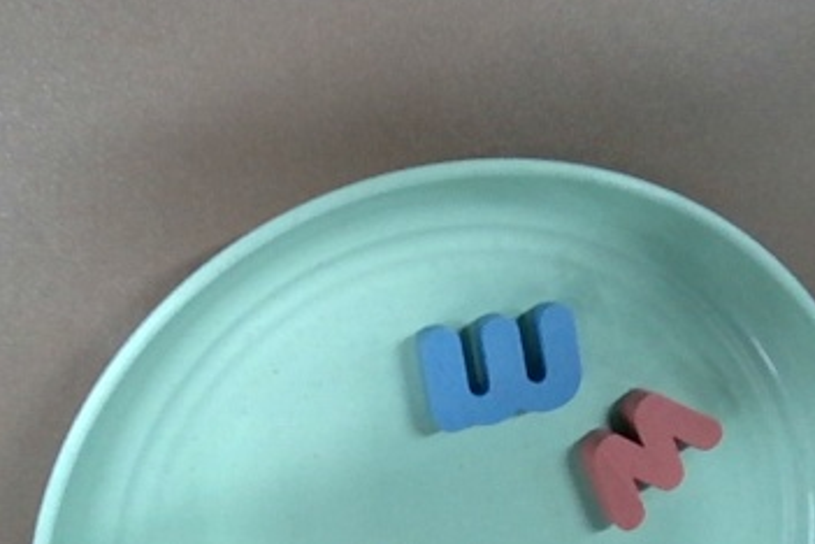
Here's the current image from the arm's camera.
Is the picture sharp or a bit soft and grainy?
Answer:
A bit soft and grainy
Find the distance between the blue letter near column 495, row 366 and the camera. Answer in cm. Leave out the unit.
Answer:
20.6
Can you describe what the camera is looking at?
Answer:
A round, pale green dish sits on a plain brownish-gray surface, with part of it outside the frame. Two chunky letter-shaped pieces, one blue and one red, lie inside it.
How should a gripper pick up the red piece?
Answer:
Pinch it gently by its sides
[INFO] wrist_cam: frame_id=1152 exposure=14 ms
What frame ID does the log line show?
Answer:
The log line shows frame ID 1152.
What is the longest dimension of the blue letter near column 495, row 366, in cm? Leave out the unit.
Answer:
3.9
